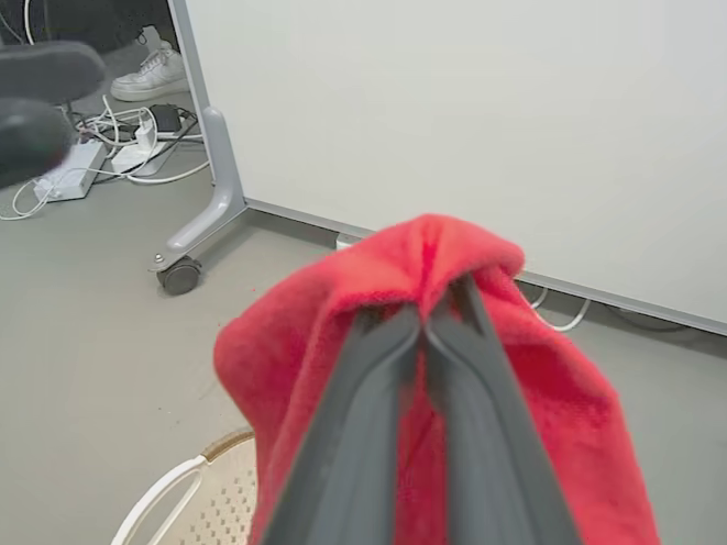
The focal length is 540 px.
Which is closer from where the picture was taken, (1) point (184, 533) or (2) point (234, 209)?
(1) point (184, 533)

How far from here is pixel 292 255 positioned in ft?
3.108

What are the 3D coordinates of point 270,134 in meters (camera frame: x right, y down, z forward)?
(-0.145, -0.214, 0.833)

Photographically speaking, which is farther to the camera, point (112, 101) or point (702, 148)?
point (112, 101)

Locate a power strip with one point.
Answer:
[73,168]

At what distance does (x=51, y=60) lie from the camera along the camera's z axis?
0.319ft

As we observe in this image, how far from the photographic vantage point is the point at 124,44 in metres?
1.833

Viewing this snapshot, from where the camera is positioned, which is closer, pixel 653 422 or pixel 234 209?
pixel 653 422

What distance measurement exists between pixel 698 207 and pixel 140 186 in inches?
41.46

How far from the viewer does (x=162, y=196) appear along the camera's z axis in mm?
1140

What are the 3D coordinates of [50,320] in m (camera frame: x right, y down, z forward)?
(-0.479, 0.071, 0.881)

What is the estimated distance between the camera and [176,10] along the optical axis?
0.776 metres

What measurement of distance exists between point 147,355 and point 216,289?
0.146 meters

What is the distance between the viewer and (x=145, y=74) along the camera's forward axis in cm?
155.1

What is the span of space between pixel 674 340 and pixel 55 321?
92.2 cm

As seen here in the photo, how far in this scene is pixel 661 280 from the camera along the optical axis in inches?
25.37

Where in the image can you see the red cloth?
(323, 363)

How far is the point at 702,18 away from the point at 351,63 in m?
0.410

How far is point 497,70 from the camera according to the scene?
590mm
